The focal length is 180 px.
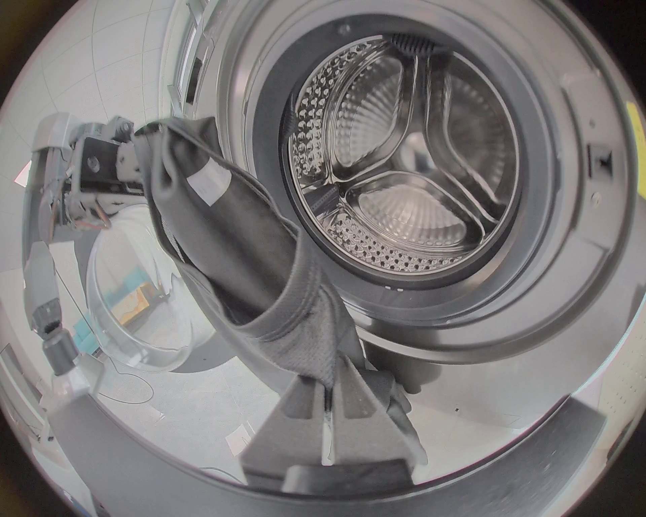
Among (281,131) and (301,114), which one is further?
(301,114)

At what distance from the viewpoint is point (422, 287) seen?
21.4 centimetres

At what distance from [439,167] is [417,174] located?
0.050 metres

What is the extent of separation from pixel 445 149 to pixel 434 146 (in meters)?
0.023

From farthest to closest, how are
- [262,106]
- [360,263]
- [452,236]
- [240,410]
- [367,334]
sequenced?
[240,410], [452,236], [360,263], [367,334], [262,106]

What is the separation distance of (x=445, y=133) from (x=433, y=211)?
7.01 inches

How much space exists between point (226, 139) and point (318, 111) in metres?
0.261

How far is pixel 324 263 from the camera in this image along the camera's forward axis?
29.3 cm

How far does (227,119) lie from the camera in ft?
0.624

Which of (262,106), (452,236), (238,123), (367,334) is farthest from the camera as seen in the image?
(452,236)

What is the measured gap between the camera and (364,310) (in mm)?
234

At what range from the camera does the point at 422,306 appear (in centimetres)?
16.8

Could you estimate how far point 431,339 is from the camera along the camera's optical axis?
0.173 meters

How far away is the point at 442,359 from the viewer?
172 mm

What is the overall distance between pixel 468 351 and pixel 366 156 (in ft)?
1.447

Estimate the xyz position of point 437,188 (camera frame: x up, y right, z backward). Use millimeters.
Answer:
(151, 248, -326)

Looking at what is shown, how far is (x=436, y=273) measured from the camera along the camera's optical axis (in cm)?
20.8

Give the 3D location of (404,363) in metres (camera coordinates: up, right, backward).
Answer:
(-0.163, 0.125, -0.230)

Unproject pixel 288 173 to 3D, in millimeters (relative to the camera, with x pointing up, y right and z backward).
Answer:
(141, -59, -274)

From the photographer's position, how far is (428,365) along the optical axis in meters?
0.195

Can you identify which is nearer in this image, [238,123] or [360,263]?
[238,123]

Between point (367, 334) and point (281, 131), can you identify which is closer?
point (281, 131)

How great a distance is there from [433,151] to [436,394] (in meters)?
0.458
